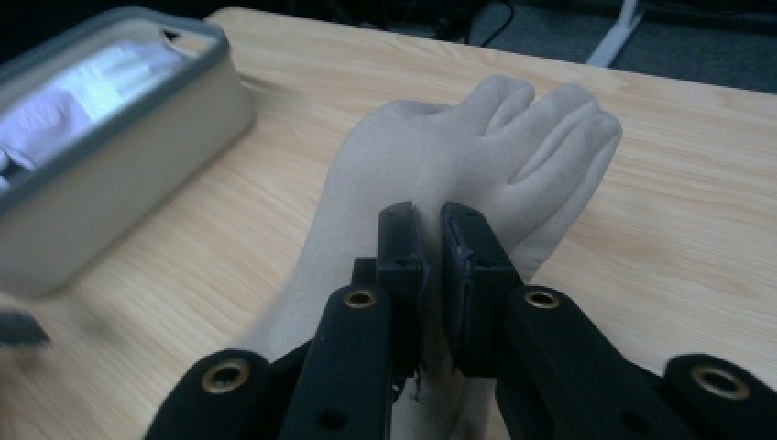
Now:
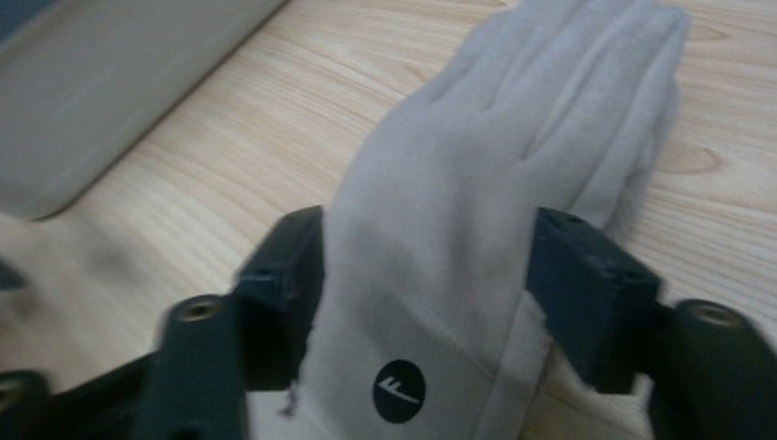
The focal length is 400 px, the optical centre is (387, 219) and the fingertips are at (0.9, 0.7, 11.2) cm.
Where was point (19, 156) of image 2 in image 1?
[33, 255]
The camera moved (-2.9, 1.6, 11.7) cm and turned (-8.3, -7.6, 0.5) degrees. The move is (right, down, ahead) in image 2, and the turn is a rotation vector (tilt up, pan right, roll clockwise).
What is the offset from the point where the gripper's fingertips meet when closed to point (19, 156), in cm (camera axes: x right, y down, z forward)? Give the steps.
Same point in image 1: (33, 255)
Lens distortion: small
Corrected for the turn = (33, 255) rotated by (8.3, 7.6, -0.5) degrees = (119, 199)
Shift in x = 119 - 19 = 100 px
Pixels from centre = 119 - 387 = -268 px
Depth = (focal length · move right - pixels from centre · move ahead) / shift = (400 · (-2.9) - (-268) · 11.7) / 100 = (-1160 - (-3135.6)) / 100 = 1975.6 / 100 = 19.8 cm
Right of the camera ≈ -18.4 cm
Down from the camera ≈ -3.1 cm
Offset = (right, down, depth) - fingertips = (-18.4, -3.1, 19.8) - (0.9, 0.7, 11.2) = (-19.3, -3.8, 8.6) cm
Between the fingers? no
